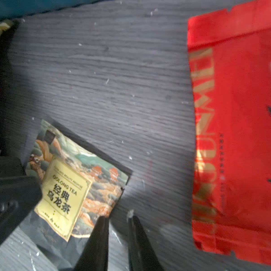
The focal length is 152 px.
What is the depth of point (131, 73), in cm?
9.5
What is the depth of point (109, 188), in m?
0.100
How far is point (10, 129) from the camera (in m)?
0.137
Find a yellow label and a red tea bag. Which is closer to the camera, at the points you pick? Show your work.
Yellow label: at (64, 187), depth ≈ 11.2 cm
Red tea bag: at (264, 129), depth ≈ 6.2 cm
Compare the depths: 6.2 < 11.2
Closer: red tea bag
